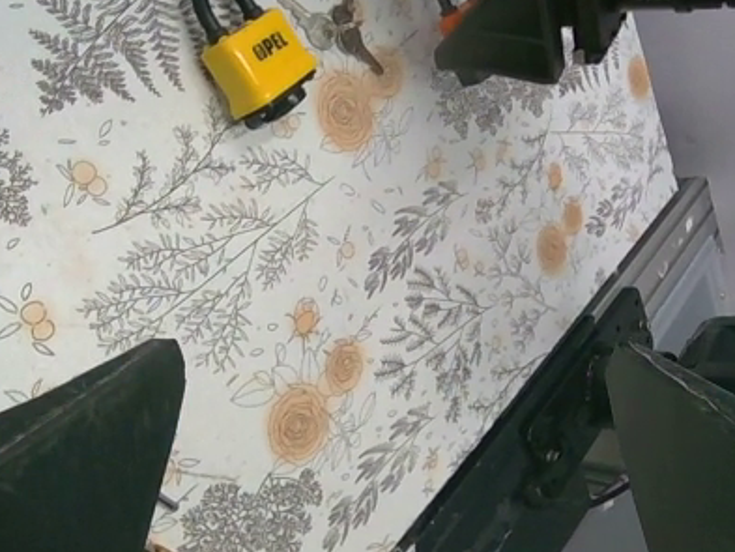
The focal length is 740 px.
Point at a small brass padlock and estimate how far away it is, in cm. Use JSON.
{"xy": [257, 62], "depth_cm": 33.3}
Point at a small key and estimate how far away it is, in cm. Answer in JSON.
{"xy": [318, 29], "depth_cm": 39.2}
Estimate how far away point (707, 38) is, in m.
0.671
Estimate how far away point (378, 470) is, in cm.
42.5
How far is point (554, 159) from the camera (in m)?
0.562
